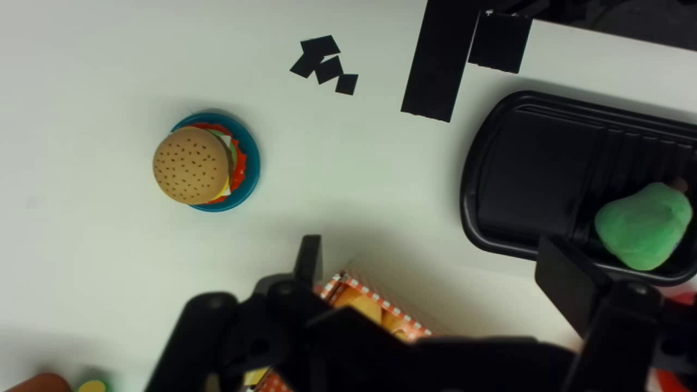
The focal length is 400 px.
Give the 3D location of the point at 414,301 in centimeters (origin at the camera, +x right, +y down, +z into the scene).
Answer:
(7.0, 11.5, 43.9)

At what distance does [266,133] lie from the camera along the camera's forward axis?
16.04 inches

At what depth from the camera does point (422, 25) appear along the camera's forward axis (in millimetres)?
384

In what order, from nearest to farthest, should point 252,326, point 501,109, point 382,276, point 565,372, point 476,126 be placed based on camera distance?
point 565,372 < point 252,326 < point 501,109 < point 476,126 < point 382,276

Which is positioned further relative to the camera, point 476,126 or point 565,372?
point 476,126

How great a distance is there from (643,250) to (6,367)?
697mm

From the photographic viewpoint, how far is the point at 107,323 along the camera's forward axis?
45.7 cm

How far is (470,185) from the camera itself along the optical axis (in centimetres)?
37.9

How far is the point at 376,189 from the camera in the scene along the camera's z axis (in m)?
0.416

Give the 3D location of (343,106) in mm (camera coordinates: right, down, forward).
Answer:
(-7, -91, 401)

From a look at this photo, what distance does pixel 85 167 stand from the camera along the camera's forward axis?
42.0 centimetres

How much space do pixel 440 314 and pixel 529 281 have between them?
0.102 meters

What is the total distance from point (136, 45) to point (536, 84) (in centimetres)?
39.5

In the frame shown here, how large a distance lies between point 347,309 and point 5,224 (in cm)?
50.3

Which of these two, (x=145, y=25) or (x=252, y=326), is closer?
(x=252, y=326)

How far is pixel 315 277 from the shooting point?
12.9 centimetres

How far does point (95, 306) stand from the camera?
0.453 m

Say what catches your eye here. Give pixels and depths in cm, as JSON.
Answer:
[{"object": "box", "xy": [375, 296], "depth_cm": 33.1}, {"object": "pear", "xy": [646, 226], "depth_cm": 35.6}, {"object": "toy burger", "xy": [194, 166], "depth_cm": 34.7}]
